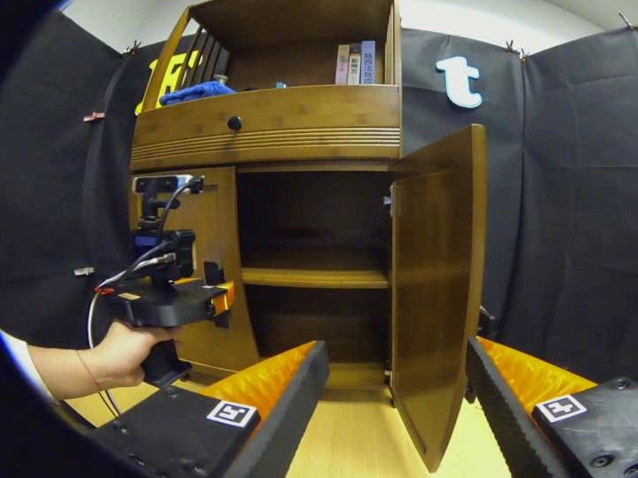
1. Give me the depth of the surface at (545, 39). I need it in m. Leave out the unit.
0.774
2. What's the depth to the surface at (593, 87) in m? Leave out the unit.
0.494
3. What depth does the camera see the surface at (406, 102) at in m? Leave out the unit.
0.909
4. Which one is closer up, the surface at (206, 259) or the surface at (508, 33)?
surface at (206, 259)
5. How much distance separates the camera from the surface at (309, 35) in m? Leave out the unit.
0.698
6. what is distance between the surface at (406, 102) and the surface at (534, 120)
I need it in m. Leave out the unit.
0.566
